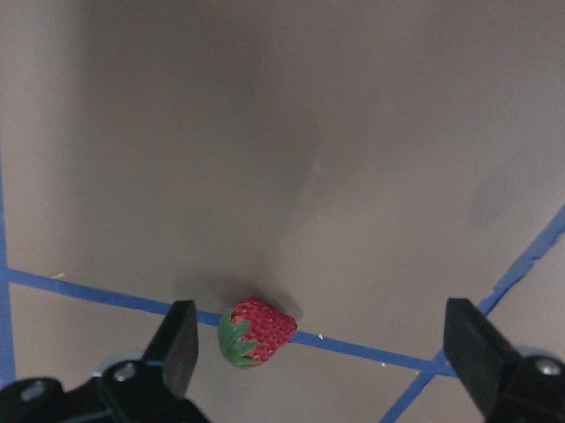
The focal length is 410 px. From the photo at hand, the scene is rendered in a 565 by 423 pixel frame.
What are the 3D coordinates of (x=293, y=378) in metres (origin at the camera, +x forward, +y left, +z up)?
(0.244, -0.002, -0.100)

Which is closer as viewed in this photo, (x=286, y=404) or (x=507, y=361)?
(x=507, y=361)

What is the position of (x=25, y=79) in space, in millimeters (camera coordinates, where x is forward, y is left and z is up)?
(147, 94, 47)

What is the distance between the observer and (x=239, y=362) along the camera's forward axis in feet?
0.624

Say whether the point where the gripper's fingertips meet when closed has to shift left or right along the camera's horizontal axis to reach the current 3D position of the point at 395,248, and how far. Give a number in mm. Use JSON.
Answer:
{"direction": "right", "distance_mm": 36}

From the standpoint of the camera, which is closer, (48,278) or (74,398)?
(74,398)

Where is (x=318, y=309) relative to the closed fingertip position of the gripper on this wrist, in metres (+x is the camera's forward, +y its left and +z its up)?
(0.052, -0.003, -0.012)

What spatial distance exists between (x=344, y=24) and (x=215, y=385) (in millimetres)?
212

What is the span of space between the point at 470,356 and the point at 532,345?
133 mm

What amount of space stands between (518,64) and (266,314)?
0.480ft

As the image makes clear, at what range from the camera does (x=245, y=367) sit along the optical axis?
193 millimetres

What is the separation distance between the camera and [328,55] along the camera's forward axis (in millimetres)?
140

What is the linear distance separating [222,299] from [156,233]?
4.9cm

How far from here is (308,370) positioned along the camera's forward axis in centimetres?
24.0

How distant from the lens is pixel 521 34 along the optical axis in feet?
0.448

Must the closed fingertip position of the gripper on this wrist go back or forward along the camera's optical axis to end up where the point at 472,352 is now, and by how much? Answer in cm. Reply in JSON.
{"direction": "back", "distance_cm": 3.8}

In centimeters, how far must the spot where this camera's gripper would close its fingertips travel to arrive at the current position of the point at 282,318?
4.8

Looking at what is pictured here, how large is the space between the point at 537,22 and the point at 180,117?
0.126 meters

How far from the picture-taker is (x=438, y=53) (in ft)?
0.459

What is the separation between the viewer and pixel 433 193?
6.73 inches

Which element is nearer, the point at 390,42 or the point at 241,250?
the point at 390,42

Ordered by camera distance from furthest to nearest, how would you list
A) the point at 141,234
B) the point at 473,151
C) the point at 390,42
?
the point at 141,234
the point at 473,151
the point at 390,42

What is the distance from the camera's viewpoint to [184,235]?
18.5cm

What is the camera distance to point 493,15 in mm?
133

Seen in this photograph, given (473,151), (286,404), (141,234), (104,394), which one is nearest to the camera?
(104,394)

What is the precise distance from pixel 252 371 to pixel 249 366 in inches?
2.02

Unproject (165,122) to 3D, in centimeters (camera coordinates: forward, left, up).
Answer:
(15.5, 4.7, 3.3)
